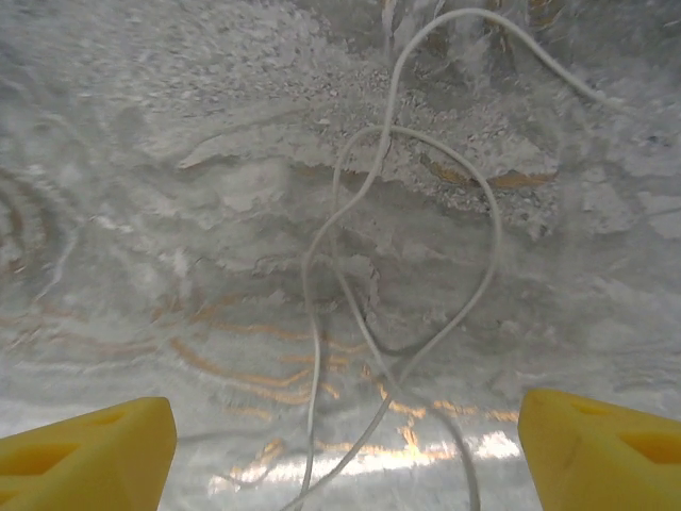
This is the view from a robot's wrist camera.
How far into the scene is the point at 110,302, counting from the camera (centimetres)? Around 14.7 cm
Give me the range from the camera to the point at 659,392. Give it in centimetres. Around 12.0 cm
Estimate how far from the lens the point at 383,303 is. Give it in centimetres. Around 13.2 cm
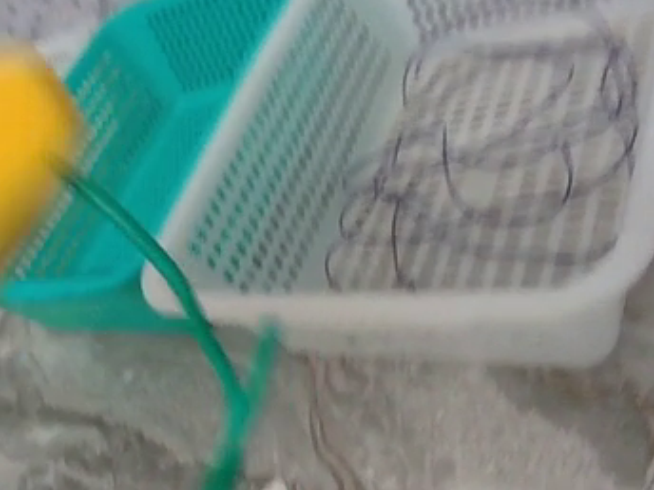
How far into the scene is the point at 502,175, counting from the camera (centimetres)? Around 47.2 cm
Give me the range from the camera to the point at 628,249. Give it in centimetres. Around 27.2 cm
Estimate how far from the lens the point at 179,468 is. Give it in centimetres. Around 44.8 cm
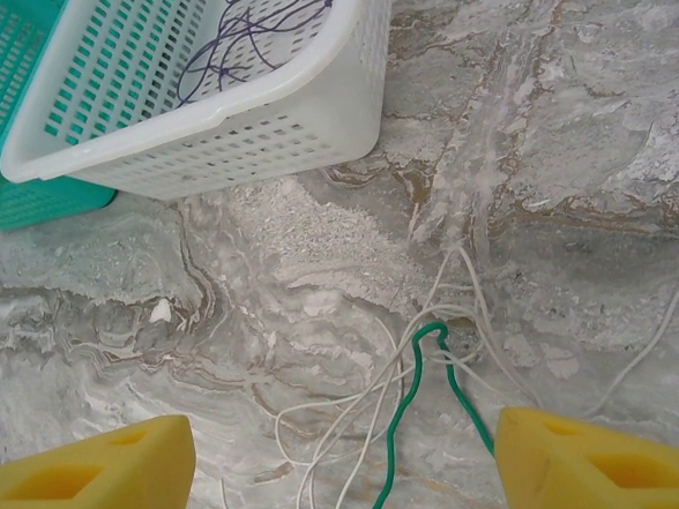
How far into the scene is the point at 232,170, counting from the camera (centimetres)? Around 28.6 cm
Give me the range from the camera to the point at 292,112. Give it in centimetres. Around 21.2 cm
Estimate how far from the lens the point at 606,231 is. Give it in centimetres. Around 19.7 cm
